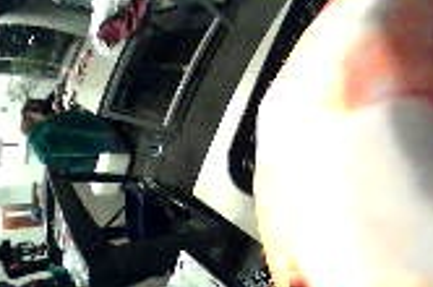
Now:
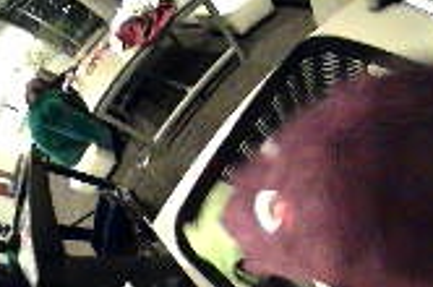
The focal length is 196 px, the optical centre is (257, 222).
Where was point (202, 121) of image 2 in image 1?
[203, 100]
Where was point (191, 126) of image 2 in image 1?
[195, 107]
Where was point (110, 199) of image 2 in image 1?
[137, 191]
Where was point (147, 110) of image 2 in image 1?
[148, 102]
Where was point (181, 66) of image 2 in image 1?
[169, 50]
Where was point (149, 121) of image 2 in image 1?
[153, 111]
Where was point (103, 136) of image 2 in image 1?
[112, 138]
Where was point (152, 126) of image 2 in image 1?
[157, 115]
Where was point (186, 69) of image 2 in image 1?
[174, 52]
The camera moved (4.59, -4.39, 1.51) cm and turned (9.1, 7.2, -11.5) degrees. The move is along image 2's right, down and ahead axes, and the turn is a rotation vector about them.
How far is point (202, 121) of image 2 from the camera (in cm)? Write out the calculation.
Same point in image 1: (203, 100)
Lens distortion: too large to triangulate
Depth by eye: about 129.8 cm
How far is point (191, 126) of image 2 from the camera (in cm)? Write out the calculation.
Same point in image 1: (195, 107)
Lens distortion: too large to triangulate
Depth by eye: about 132.6 cm
